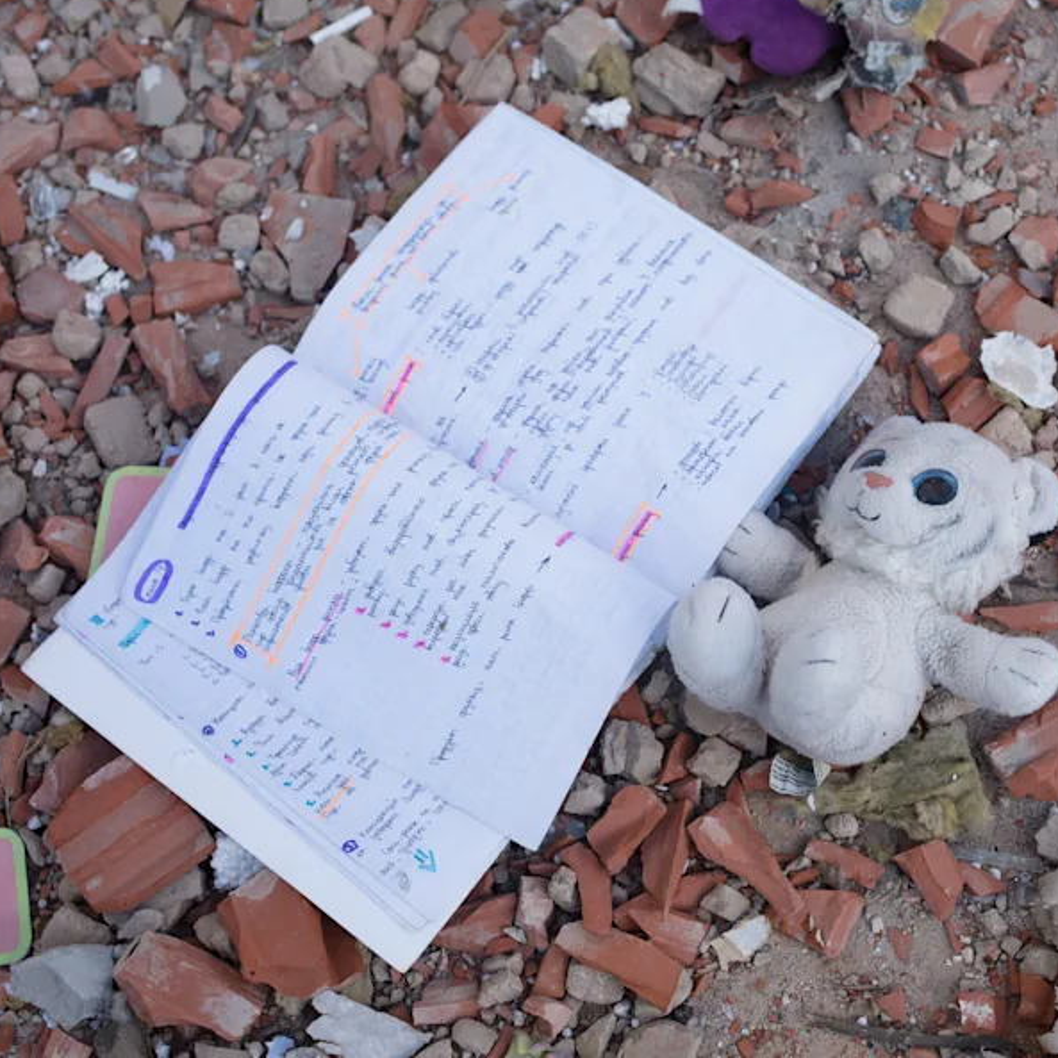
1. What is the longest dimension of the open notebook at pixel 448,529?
~393 mm
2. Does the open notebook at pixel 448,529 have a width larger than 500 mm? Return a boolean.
false
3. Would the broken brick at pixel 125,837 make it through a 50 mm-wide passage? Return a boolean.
false
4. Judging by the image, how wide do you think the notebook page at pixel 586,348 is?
~175 mm
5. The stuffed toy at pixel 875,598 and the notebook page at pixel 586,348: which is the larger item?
the notebook page
